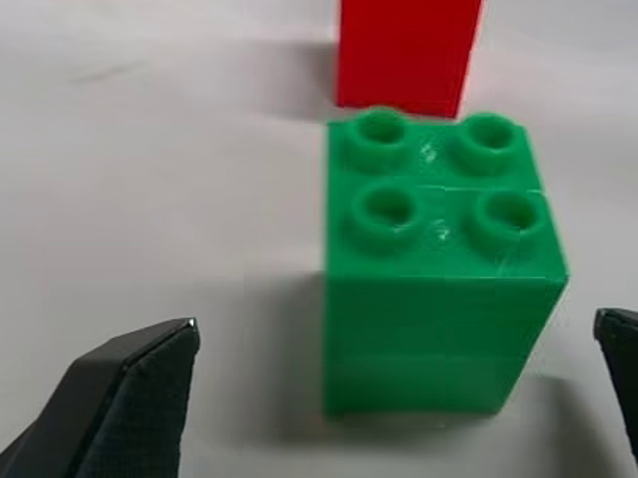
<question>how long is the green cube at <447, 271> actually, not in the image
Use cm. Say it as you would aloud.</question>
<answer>five centimetres</answer>
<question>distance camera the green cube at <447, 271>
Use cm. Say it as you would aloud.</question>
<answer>eight centimetres</answer>
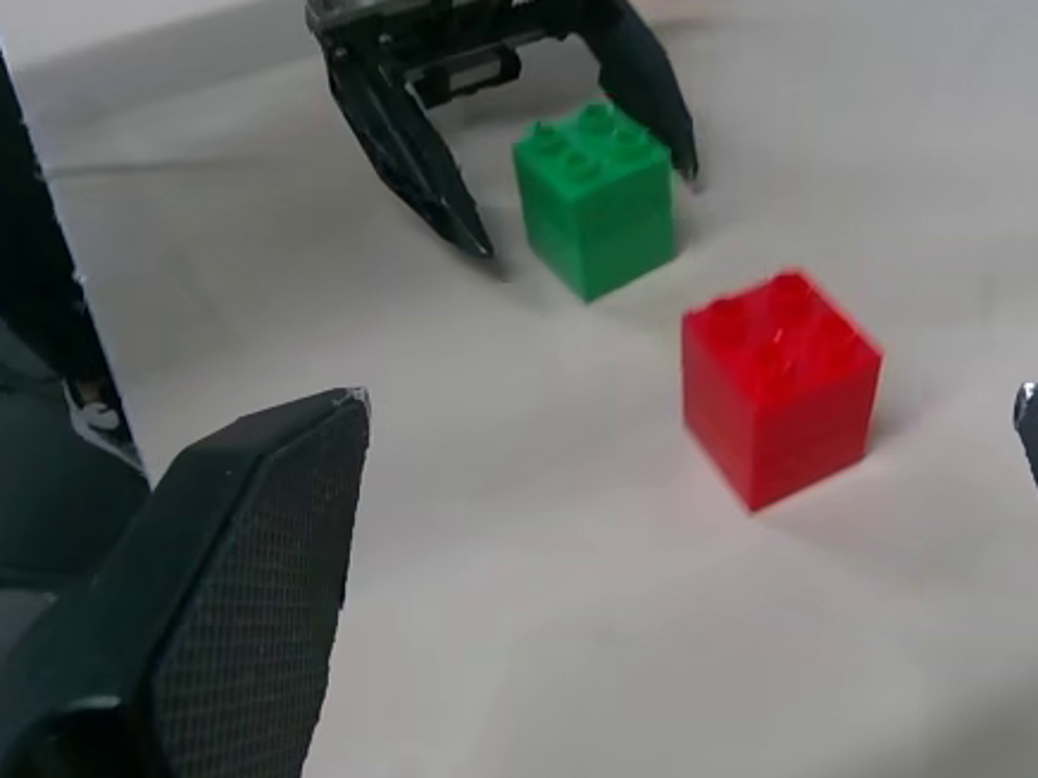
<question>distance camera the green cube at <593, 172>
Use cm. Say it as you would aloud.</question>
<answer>twenty-three centimetres</answer>
